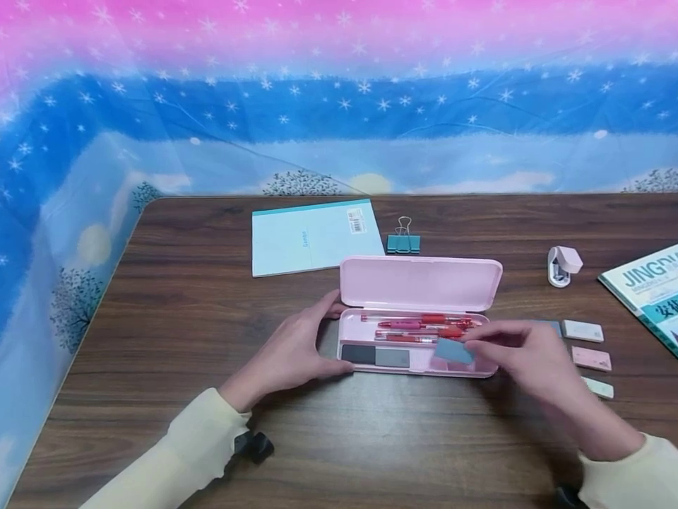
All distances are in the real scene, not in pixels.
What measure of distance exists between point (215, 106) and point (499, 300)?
0.52 meters

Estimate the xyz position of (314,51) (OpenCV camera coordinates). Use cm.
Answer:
(-3.1, -28.4, 44.7)

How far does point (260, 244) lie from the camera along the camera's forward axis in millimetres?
572

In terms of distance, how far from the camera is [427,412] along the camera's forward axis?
429 millimetres

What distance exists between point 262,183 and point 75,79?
1.018ft

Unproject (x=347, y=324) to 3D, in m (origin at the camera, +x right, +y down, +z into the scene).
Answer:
(0.011, 0.107, 0.486)

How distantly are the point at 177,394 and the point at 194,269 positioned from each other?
20.6cm

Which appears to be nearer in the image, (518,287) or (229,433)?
(229,433)

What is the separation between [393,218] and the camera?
61.3cm

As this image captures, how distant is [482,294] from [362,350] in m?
0.18

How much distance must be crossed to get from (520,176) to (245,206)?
48.6 cm

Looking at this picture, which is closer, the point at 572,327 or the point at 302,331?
the point at 302,331

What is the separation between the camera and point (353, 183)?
2.041 ft

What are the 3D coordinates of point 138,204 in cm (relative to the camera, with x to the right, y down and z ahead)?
(-39.6, -11.0, 69.3)

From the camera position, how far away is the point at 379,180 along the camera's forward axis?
0.62 metres

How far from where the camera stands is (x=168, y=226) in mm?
606

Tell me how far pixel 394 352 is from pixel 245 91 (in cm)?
44.3

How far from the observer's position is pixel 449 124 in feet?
1.75

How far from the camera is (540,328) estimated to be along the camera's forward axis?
0.38 meters

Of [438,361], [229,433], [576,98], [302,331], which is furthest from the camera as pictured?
[576,98]

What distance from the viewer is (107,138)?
0.59m

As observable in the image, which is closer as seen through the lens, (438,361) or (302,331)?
(302,331)

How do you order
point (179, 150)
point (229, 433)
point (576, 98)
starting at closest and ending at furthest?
point (229, 433), point (576, 98), point (179, 150)
